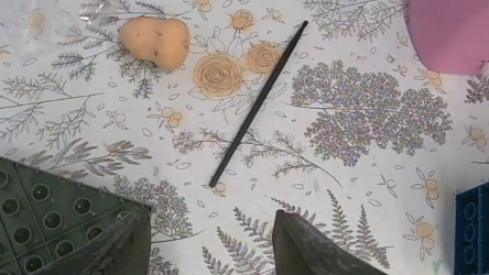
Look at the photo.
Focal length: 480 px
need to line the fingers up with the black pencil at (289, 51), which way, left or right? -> Right, as far as I can tell.
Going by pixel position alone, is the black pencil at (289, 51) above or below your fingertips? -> The black pencil at (289, 51) appears above the fingertips in the picture.
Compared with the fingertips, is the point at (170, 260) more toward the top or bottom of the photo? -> The point at (170, 260) is closer to the bottom edge than the fingertips.
